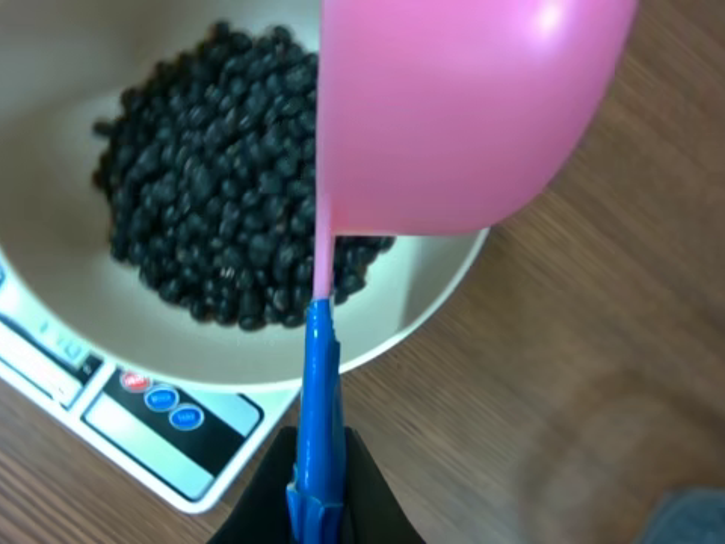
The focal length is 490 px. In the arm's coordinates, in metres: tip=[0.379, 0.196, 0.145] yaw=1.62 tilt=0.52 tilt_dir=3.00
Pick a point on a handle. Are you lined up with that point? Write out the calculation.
Handle: pixel (316, 490)
Going straight down, the gripper lands at: (287, 365)
Offset right in the image ≈ -0.004 m
Offset up in the image ≈ 0.003 m
Image right, in the arm's axes = (cos(yaw), sin(yaw)) = (cos(1.62), sin(1.62)) = (-0.049, 0.999)
Image up, in the arm's axes = (-sin(yaw), cos(yaw)) = (-0.999, -0.049)
Move = offset right × image right + offset up × image up = -0.004 × (-0.049, 0.999) + 0.003 × (-0.999, -0.049) = (-0.003, -0.004) m
Target = tip + move = (0.379, 0.196) + (-0.003, -0.004) = (0.376, 0.192) m
Length of the move = √((-0.003)² + (-0.004)²) = 0.005 m
Lined up (within 0.02 m)? 0.005 < 0.02, so yes
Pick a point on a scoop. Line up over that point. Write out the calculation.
Scoop: pixel (464, 82)
Going straight down, the gripper lands at: (287, 365)
Offset right in the image ≈ 0.020 m
Offset up in the image ≈ 0.064 m
Image right, in the arm's axes = (cos(yaw), sin(yaw)) = (cos(1.62), sin(1.62)) = (-0.049, 0.999)
Image up, in the arm's axes = (-sin(yaw), cos(yaw)) = (-0.999, -0.049)
Move = offset right × image right + offset up × image up = 0.020 × (-0.049, 0.999) + 0.064 × (-0.999, -0.049) = (-0.065, 0.017) m
Target = tip + move = (0.379, 0.196) + (-0.065, 0.017) = (0.314, 0.213) m
Length of the move = √((-0.065)² + 0.017²) = 0.067 m
Lined up before moving (within 0.02 m)? 0.067 ≥ 0.02, so no
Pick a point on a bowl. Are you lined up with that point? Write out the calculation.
Bowl: pixel (61, 52)
Going straight down, the gripper lands at: (287, 365)
Offset right in the image ≈ -0.085 m
Offset up in the image ≈ 0.119 m
Image right, in the arm's axes = (cos(yaw), sin(yaw)) = (cos(1.62), sin(1.62)) = (-0.049, 0.999)
Image up, in the arm's axes = (-sin(yaw), cos(yaw)) = (-0.999, -0.049)
Move = offset right × image right + offset up × image up = -0.085 × (-0.049, 0.999) + 0.119 × (-0.999, -0.049) = (-0.115, -0.091) m
Target = tip + move = (0.379, 0.196) + (-0.115, -0.091) = (0.264, 0.105) m
Length of the move = √((-0.115)² + (-0.091)²) = 0.147 m
Lined up (within 0.02 m)? 0.147 ≥ 0.02, so no
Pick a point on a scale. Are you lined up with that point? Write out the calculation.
Scale: pixel (182, 435)
Going straight down, the gripper lands at: (287, 365)
Offset right in the image ≈ -0.049 m
Offset up in the image ≈ -0.030 m
Image right, in the arm's axes = (cos(yaw), sin(yaw)) = (cos(1.62), sin(1.62)) = (-0.049, 0.999)
Image up, in the arm's axes = (-sin(yaw), cos(yaw)) = (-0.999, -0.049)
Move = offset right × image right + offset up × image up = -0.049 × (-0.049, 0.999) + (-0.030) × (-0.999, -0.049) = (0.032, -0.047) m
Target = tip + move = (0.379, 0.196) + (0.032, -0.047) = (0.411, 0.149) m
Length of the move = √(0.032² + (-0.047)²) = 0.057 m
Lined up (within 0.02 m)? 0.057 ≥ 0.02, so no
